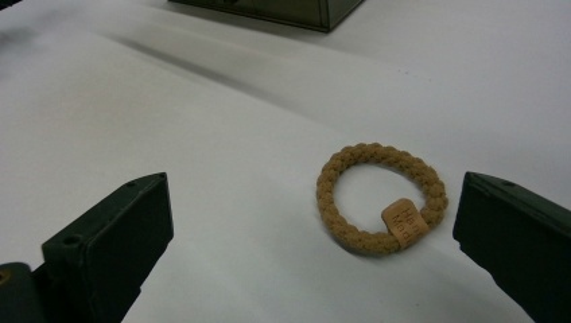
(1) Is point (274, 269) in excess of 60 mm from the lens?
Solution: Yes.
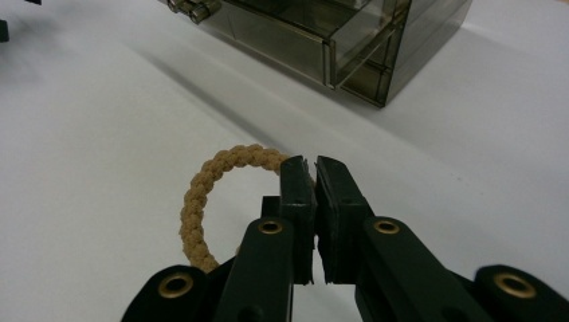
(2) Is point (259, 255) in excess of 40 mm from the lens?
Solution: Yes.
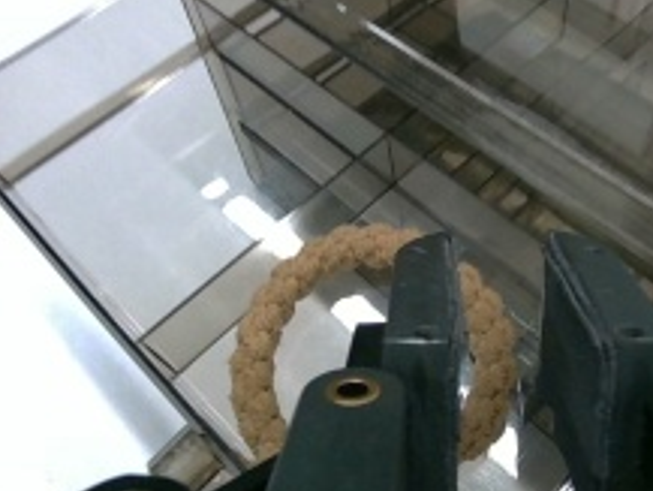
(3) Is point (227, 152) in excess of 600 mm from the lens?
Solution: No.
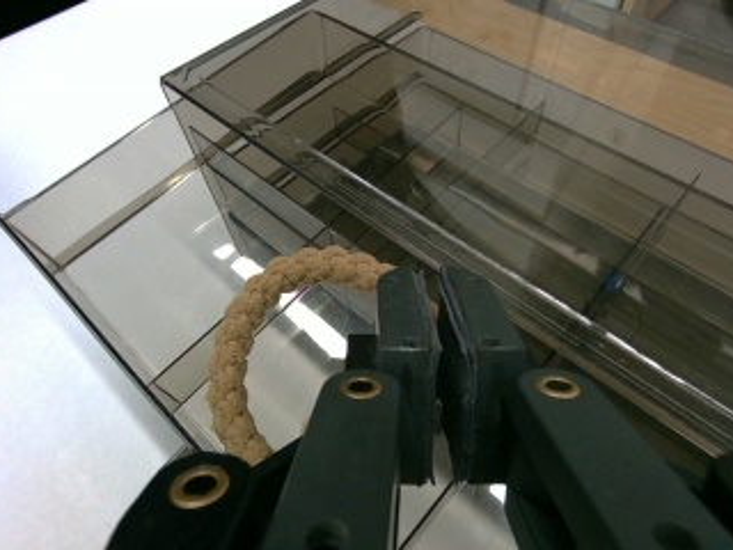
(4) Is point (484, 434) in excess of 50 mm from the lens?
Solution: Yes.
